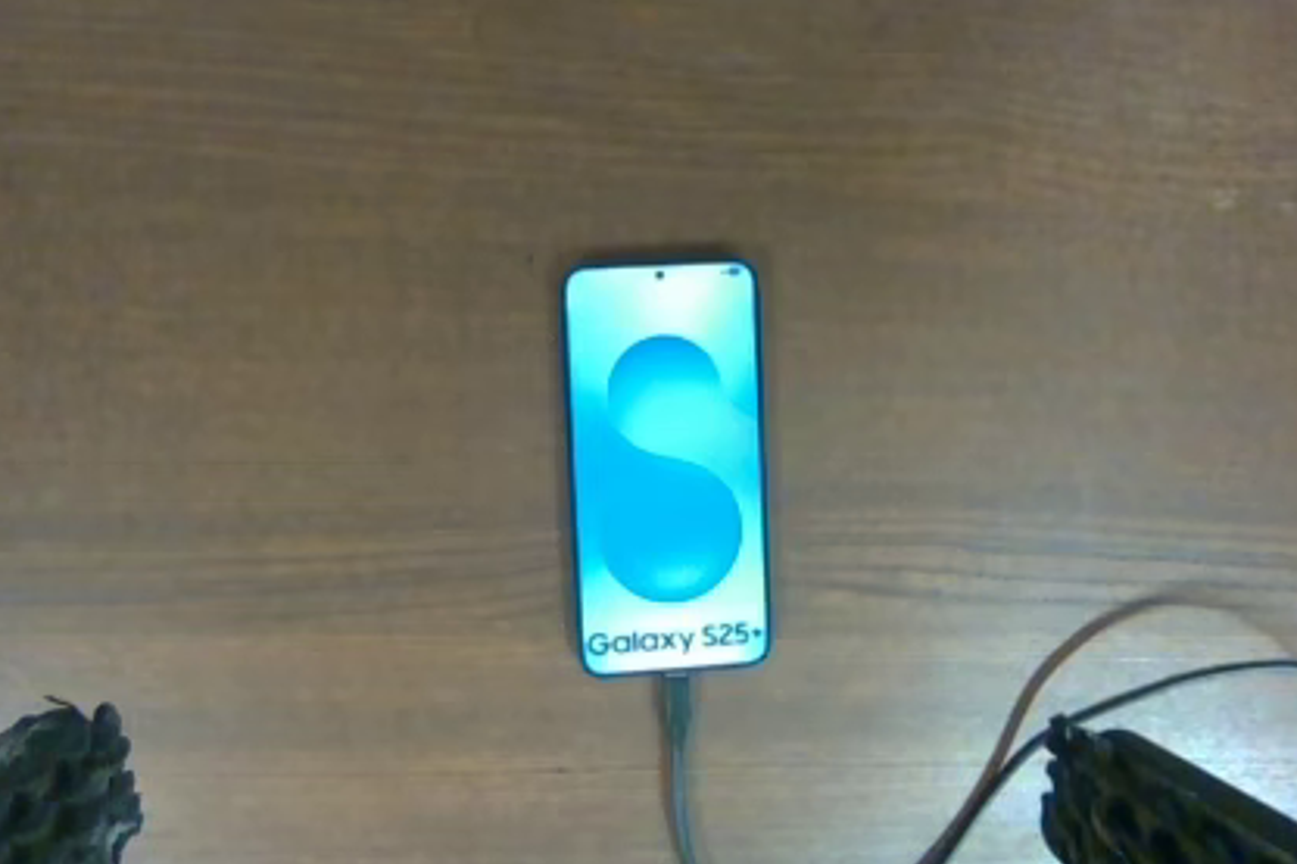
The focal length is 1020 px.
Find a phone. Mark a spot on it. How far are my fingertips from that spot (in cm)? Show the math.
Where the fingertips would meet: pixel (599, 775), depth ~ 9.5 cm
Phone: pixel (665, 441), depth ~ 38.9 cm
Ahead = object depth - fingertip depth = 38.9 - 9.5 = 29.4 cm
Right of the fingertips ~ 2.2 cm
Down from the fingertips ~ -2.4 cm
Distance = sqrt(ahead**2 + right**2 + down**2) = sqrt(29.4**2 + 2.2**2 + (-2.4)**2) = 29.6 cm
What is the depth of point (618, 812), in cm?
40.5
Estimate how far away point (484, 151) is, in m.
0.38
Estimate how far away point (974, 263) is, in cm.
40.8
